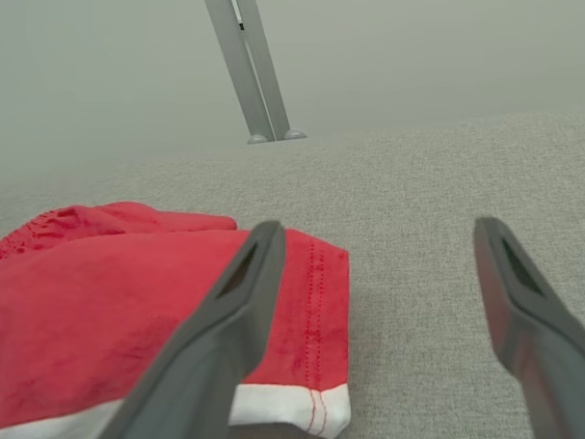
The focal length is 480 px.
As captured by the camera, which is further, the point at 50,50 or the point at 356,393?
the point at 50,50

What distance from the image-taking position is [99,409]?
8.72 inches

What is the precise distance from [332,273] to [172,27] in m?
0.678

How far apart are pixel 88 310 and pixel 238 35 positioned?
62.4 cm

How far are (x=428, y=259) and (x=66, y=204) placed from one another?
34.4cm

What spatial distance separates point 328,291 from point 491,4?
0.617m

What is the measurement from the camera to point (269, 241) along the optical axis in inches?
3.97

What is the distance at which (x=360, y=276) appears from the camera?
0.906 ft

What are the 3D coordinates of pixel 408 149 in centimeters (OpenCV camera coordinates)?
(10.2, -6.1, 40.6)

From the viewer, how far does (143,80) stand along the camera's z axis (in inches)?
33.05

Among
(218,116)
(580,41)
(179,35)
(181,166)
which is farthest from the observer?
(218,116)

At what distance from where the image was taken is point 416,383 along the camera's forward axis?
0.213 m

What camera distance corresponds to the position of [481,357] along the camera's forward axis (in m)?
0.214

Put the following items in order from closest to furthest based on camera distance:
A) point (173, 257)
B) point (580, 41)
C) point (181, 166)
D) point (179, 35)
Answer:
point (173, 257) → point (181, 166) → point (580, 41) → point (179, 35)

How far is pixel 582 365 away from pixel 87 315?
0.217 metres

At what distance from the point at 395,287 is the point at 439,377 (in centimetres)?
6.2

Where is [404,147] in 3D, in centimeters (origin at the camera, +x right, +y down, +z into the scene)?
(10.0, -6.4, 41.3)

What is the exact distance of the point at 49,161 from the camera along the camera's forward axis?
0.969 meters

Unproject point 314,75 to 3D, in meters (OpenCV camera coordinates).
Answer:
(0.038, -0.234, 0.773)

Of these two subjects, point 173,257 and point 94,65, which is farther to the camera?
point 94,65

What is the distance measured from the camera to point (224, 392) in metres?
0.077

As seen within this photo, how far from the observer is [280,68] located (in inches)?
30.71

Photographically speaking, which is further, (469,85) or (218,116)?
(218,116)
